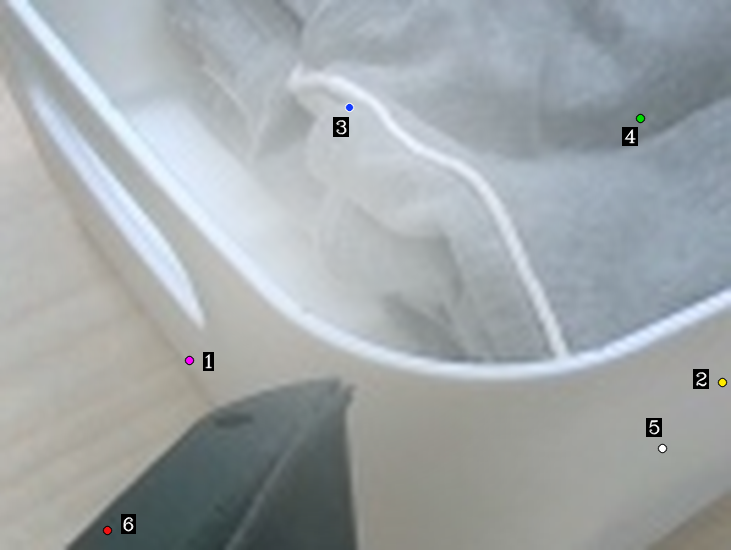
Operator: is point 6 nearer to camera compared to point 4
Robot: Yes.
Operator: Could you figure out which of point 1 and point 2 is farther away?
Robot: point 1
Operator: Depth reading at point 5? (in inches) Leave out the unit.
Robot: 7.4
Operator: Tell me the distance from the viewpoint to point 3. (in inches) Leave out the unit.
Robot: 9.2
